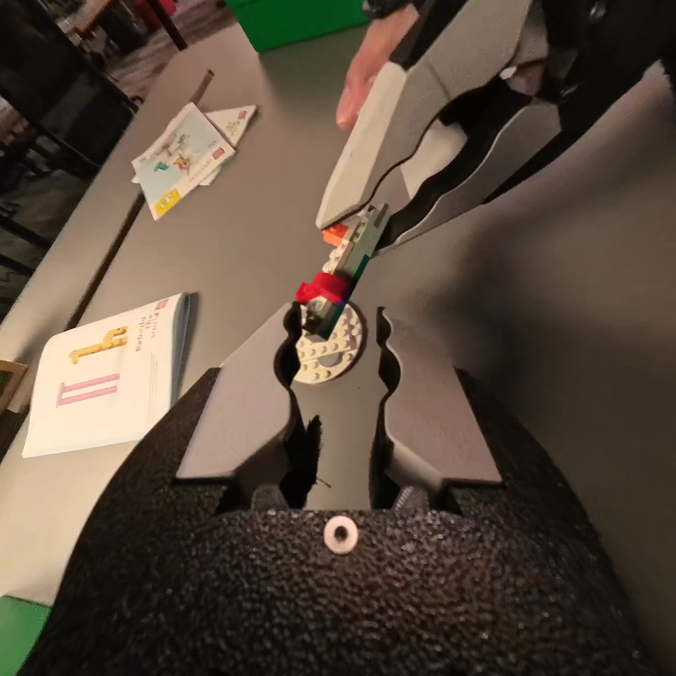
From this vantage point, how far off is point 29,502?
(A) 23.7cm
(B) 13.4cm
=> A
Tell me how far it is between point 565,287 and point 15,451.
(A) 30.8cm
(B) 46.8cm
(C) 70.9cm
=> B
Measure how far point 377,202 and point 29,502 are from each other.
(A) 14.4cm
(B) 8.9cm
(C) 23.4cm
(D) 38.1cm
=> D
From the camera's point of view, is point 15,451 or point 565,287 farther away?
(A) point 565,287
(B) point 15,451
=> B
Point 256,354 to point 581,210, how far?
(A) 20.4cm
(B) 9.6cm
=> A
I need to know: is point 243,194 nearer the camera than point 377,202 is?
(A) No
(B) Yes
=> A
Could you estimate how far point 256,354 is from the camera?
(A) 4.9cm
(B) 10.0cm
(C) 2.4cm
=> B
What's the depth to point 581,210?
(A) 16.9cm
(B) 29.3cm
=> A
